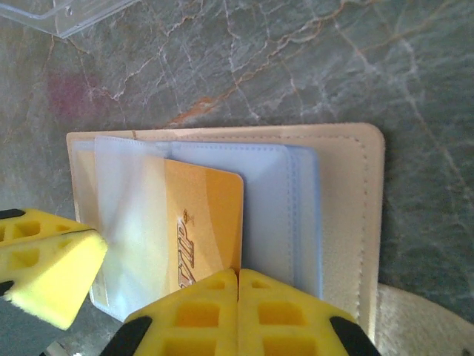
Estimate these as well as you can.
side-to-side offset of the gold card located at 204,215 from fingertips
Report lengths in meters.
left: 0.013 meters
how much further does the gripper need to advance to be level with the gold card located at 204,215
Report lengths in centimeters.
1.7 centimeters
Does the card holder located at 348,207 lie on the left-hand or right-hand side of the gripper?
right
